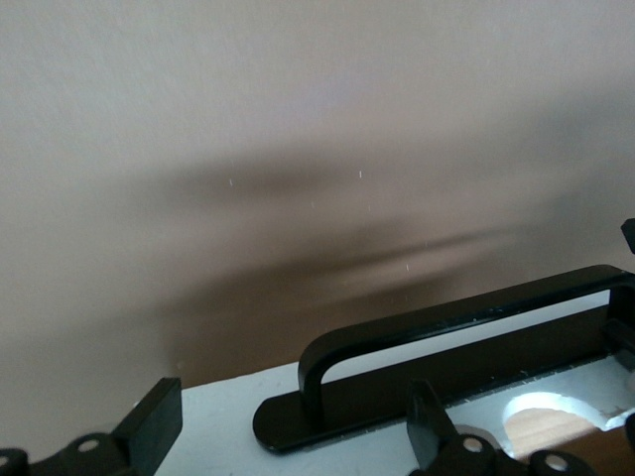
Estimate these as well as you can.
Q1. How far ahead of the fingertips is the handle, measured along the gripper's pointing direction? (Unit: cm) No need to be exact. Return JSON.
A1. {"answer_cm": 2}

Q2. how much do i slide the jaws over and up or down so they're lined up on the handle
(Unit: cm) No need to be exact. Return JSON. Use signs: + is right and up.
A2. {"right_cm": 2, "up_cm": 1}

